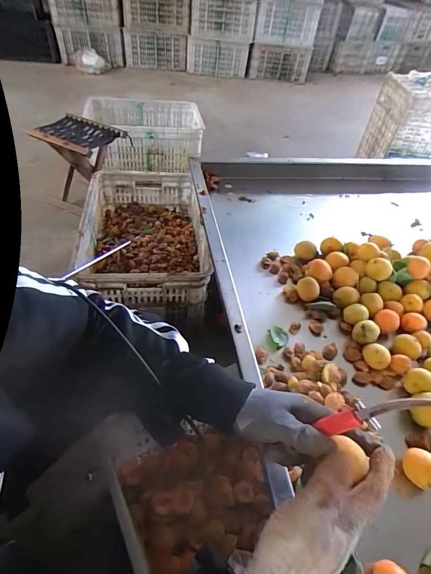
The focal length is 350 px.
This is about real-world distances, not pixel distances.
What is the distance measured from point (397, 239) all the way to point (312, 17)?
6.648ft

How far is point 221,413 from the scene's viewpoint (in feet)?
1.25

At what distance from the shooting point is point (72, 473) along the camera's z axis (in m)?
0.78

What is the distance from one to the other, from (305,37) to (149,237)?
214.1 cm

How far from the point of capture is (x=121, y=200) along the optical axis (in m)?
1.24

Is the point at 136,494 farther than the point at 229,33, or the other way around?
the point at 229,33

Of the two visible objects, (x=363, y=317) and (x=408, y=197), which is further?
(x=408, y=197)

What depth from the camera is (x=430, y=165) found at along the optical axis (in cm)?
108.7

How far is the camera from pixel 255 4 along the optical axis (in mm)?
2097

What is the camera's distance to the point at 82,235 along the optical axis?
3.053ft

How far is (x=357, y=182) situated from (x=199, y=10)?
1968mm

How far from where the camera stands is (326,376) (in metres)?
0.55

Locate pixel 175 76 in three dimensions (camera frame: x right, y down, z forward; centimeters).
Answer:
(-27.3, -143.3, 234.8)

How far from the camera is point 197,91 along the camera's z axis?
2.31 m

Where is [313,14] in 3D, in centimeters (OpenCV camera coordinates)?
(61.5, -171.4, 217.2)

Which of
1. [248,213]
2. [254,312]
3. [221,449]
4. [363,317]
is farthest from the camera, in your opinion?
[248,213]

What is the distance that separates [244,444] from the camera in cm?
83.0

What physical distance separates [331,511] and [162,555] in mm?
476

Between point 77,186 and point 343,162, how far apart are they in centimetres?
114.1

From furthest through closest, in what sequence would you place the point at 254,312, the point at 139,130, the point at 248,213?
the point at 139,130, the point at 248,213, the point at 254,312

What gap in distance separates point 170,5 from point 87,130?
1584mm

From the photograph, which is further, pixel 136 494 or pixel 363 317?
pixel 136 494

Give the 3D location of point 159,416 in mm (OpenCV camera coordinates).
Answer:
(-63, 145, 387)
